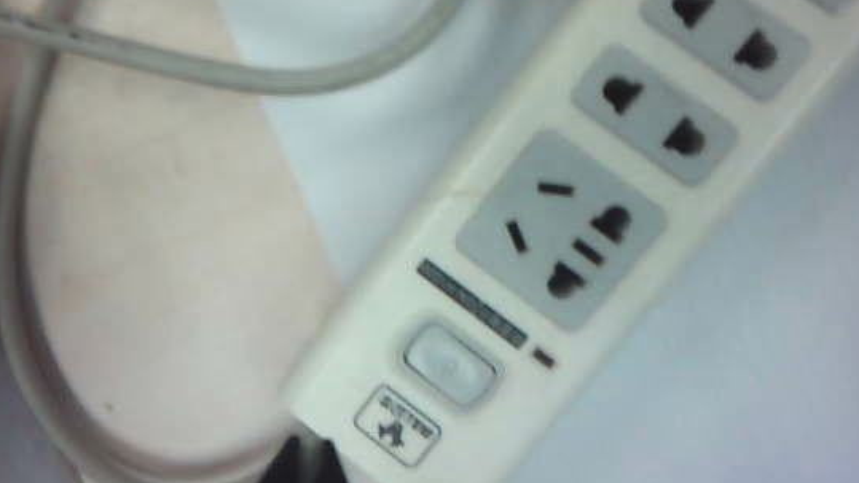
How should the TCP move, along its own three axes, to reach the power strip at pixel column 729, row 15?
right by 3.2 in / up by 1.2 in / forward by 3.4 in
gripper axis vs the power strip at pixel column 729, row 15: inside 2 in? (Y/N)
N
